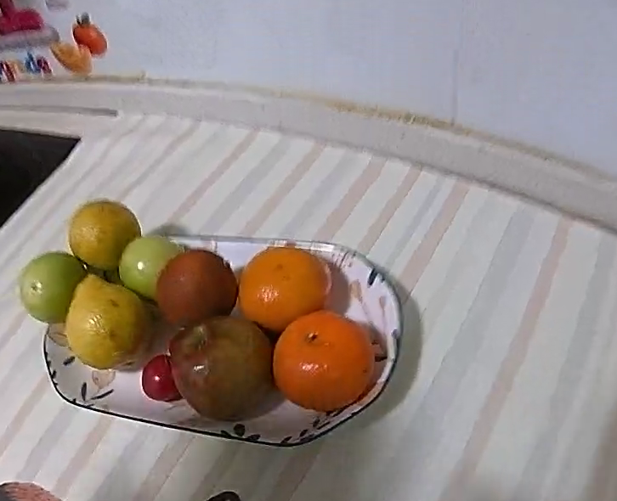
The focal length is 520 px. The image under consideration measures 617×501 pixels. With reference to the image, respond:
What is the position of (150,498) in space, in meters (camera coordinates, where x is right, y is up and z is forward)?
(-0.106, -0.157, 0.305)

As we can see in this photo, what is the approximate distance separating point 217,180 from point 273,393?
24.7 centimetres

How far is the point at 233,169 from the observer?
508 mm

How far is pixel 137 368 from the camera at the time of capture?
0.366m

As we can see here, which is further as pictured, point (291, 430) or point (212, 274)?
point (212, 274)

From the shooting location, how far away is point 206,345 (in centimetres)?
30.0

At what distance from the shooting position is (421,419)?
313 millimetres

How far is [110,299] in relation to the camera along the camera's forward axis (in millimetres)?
338

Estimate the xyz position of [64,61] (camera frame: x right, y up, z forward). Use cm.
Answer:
(-32.6, 27.4, 63.3)

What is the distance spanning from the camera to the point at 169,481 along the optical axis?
31.1 centimetres

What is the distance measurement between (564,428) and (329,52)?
13.80 inches

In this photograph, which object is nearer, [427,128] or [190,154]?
[427,128]

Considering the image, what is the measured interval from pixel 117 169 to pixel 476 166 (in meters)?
0.368

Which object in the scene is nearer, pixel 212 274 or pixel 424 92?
pixel 212 274

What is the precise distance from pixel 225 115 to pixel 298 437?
375 millimetres

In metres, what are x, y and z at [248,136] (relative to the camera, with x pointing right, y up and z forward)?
(-0.062, 0.121, 0.541)

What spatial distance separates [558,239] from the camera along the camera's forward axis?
15.41 inches

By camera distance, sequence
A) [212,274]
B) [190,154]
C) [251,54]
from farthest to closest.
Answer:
[190,154] > [251,54] > [212,274]

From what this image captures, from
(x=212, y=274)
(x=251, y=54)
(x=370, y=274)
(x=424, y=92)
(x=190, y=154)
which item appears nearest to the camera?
(x=212, y=274)

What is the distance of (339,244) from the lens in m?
0.420

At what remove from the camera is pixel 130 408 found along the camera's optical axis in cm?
33.1

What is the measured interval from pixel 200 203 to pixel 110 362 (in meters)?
0.192

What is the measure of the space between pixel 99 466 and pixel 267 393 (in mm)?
135
